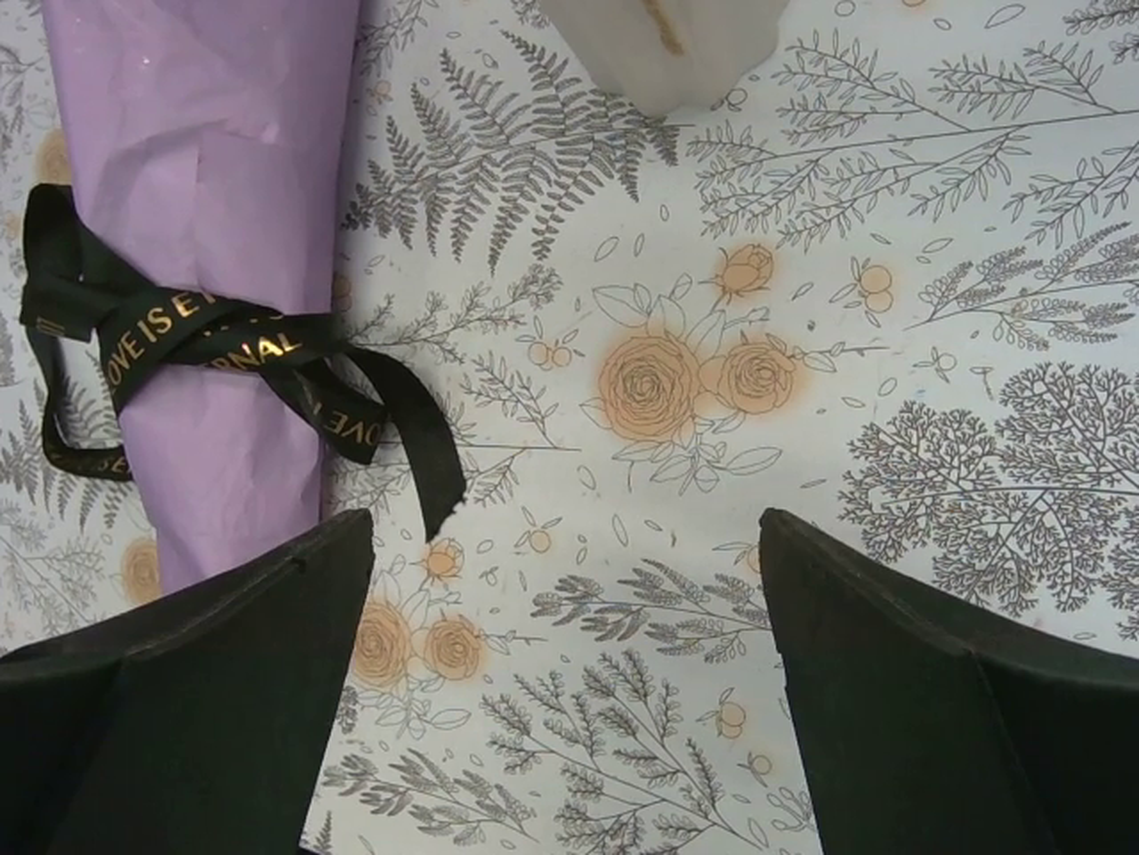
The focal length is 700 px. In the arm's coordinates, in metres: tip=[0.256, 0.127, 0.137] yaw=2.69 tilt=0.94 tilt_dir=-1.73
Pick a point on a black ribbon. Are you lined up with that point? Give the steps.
Black ribbon: at (234, 348)
Where the gripper would land if lowered straight down: (689, 489)
Gap right in the picture ≈ -0.158 m
Gap up in the picture ≈ 0.053 m
Picture right, in the arm's axes = (cos(yaw), sin(yaw)) = (cos(2.69), sin(2.69)) = (-0.900, 0.436)
Picture up, in the arm's axes = (-sin(yaw), cos(yaw)) = (-0.436, -0.900)
Move = gap right × picture right + gap up × picture up = -0.158 × (-0.900, 0.436) + 0.053 × (-0.436, -0.900) = (0.119, -0.117) m
Goal = tip + move = (0.256, 0.127) + (0.119, -0.117) = (0.375, 0.010) m
Distance to move = √(0.119² + (-0.117)²) = 0.167 m
Lined up (within 0.02 m)? 0.167 ≥ 0.02, so no
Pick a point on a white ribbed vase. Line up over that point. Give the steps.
White ribbed vase: at (675, 43)
Where the gripper would land if lowered straight down: (689, 489)
Gap right in the picture ≈ 0.009 m
Gap up in the picture ≈ 0.137 m
Picture right, in the arm's axes = (cos(yaw), sin(yaw)) = (cos(2.69), sin(2.69)) = (-0.900, 0.436)
Picture up, in the arm's axes = (-sin(yaw), cos(yaw)) = (-0.436, -0.900)
Move = gap right × picture right + gap up × picture up = 0.009 × (-0.900, 0.436) + 0.137 × (-0.436, -0.900) = (-0.068, -0.119) m
Goal = tip + move = (0.256, 0.127) + (-0.068, -0.119) = (0.188, 0.008) m
Distance to move = √((-0.068)² + (-0.119)²) = 0.137 m
Lined up already (within 0.02 m)? 0.137 ≥ 0.02, so no
